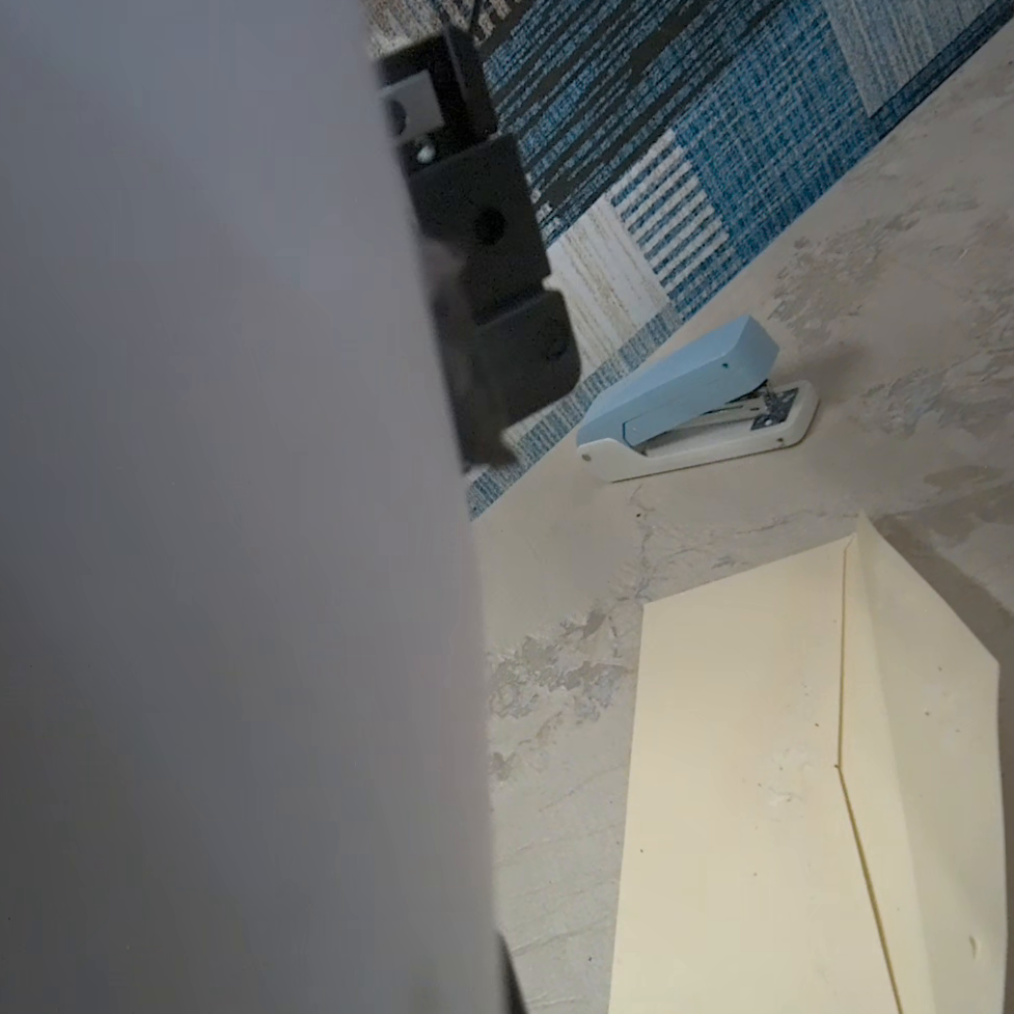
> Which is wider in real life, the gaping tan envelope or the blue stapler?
The gaping tan envelope
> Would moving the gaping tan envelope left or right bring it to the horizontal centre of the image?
Left
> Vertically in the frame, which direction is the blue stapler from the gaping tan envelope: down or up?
Up
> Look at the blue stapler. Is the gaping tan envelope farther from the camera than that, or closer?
Closer
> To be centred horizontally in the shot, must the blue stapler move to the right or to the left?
Left
